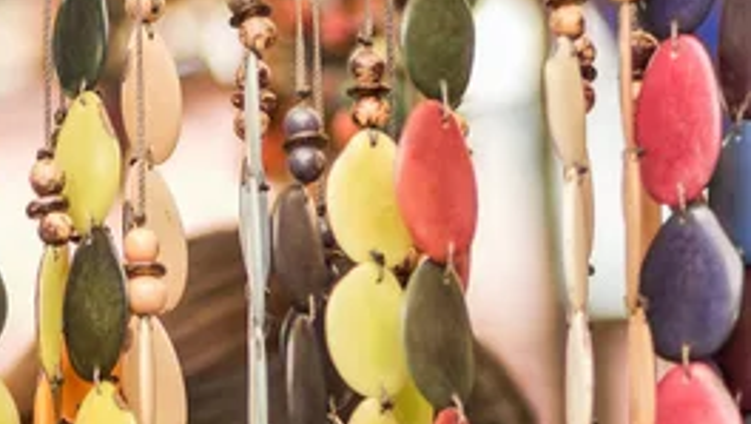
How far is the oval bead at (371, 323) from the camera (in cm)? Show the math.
Edge pixels: (362, 264), (369, 398)
Physical size: about 3.4 cm
Apparent size = sqrt((369 - 362)^2 + (398 - 264)^2) = 134 px
Focal length: about 4270 px
Distance from the camera = focal length * physical size / apparent size = 4270 * 3.4 / 134 = 108.3 cm
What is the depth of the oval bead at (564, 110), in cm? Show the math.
Edge pixels: (559, 38), (572, 167)
Physical size: about 3.2 cm
Apparent size = sqrt((572 - 559)^2 + (167 - 38)^2) = 130 px
Distance from the camera = focal length * physical size / apparent size = 4270 * 3.2 / 130 = 105.1 cm
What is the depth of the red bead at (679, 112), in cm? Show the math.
Edge pixels: (681, 34), (681, 208)
Physical size: about 4.3 cm
Apparent size = 208 - 34 = 174 px
Distance from the camera = focal length * physical size / apparent size = 4270 * 4.3 / 174 = 105.5 cm
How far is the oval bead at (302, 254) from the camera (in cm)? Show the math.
Edge pixels: (294, 185), (301, 309)
Physical size: about 3.1 cm
Apparent size = sqrt((301 - 294)^2 + (309 - 185)^2) = 124 px
Distance from the camera = focal length * physical size / apparent size = 4270 * 3.1 / 124 = 106.8 cm
